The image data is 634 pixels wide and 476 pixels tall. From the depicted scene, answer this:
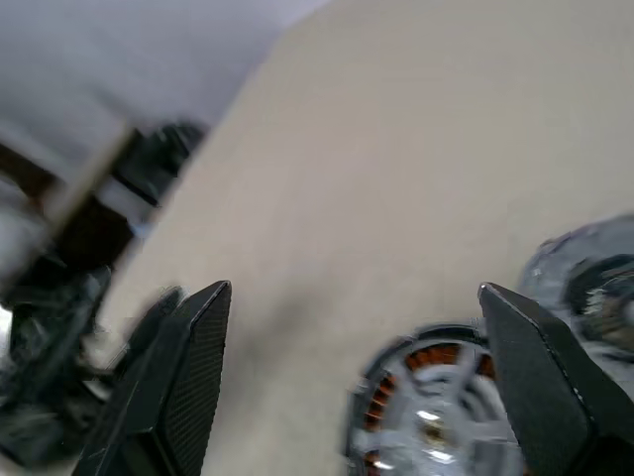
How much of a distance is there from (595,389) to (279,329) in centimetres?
19.6

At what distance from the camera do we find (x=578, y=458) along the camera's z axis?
0.061m

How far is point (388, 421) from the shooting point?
14.1 cm

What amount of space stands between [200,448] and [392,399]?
0.286 ft

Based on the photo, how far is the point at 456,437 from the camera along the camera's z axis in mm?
124

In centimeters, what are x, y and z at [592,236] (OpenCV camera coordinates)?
(9.3, 0.0, 13.0)

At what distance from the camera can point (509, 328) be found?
0.087 meters

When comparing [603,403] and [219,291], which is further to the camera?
[219,291]

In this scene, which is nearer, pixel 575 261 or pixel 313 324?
pixel 575 261

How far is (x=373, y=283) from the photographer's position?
8.59 inches

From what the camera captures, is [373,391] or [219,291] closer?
[219,291]

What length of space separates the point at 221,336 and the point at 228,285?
0.054 ft

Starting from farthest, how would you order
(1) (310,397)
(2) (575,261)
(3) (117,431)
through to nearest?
(1) (310,397), (2) (575,261), (3) (117,431)

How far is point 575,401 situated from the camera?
0.063 metres

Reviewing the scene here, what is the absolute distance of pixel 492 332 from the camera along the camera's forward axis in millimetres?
97

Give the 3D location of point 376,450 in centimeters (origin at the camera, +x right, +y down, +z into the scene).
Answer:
(2.3, 7.6, 13.9)

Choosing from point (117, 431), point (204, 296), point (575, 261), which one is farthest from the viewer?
point (575, 261)

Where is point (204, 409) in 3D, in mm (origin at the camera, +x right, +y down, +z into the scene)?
(-21, 35, 78)

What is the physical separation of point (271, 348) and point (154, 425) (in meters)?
0.183

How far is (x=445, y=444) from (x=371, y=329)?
0.258 ft

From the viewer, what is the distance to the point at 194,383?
0.245 feet

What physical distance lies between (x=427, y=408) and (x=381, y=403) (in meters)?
0.018

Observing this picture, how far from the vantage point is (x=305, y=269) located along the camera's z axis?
0.870ft
